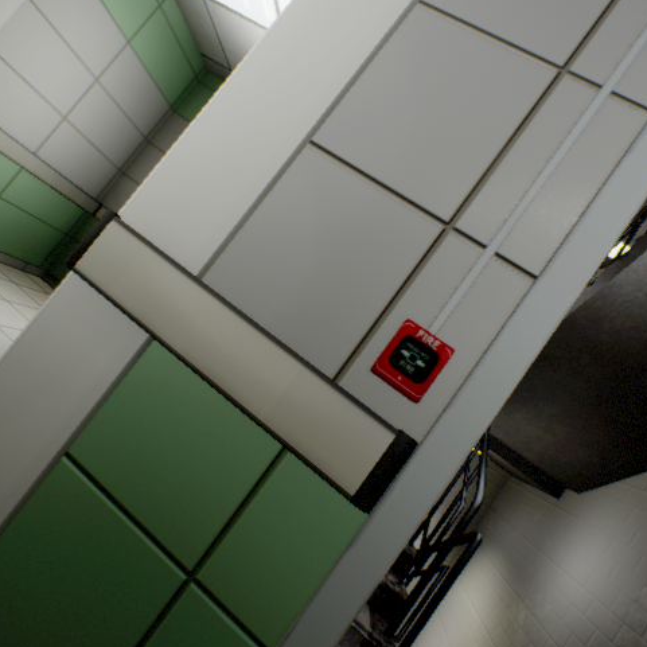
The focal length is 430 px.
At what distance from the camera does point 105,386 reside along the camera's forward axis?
102cm

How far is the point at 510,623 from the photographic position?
4475 mm

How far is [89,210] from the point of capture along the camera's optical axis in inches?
194

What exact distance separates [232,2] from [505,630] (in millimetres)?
6498

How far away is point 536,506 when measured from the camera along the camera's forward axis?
5491 mm

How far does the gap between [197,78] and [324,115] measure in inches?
198

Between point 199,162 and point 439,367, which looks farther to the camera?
point 199,162

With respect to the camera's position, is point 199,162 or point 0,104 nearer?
point 199,162

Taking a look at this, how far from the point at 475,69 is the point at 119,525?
4.69 feet

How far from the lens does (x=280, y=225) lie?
1.09m

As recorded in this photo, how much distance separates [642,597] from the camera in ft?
11.0

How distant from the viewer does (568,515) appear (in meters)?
4.78

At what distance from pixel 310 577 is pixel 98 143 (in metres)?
5.03

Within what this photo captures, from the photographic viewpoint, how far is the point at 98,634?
0.96 metres

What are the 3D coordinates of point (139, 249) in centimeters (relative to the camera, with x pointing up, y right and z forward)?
(19, -47, 105)

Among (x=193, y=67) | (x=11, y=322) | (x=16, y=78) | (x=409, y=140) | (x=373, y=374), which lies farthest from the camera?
(x=193, y=67)

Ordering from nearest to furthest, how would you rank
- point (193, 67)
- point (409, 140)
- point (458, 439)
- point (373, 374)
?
point (458, 439), point (373, 374), point (409, 140), point (193, 67)

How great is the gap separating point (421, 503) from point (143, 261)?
0.85 metres

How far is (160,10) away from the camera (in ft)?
13.8

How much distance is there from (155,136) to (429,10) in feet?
16.1

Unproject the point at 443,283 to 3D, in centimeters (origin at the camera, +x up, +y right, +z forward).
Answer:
(10, 28, 103)

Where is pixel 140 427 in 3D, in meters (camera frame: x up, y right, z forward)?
(-0.25, -0.45, 1.03)

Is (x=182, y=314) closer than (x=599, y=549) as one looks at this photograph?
Yes
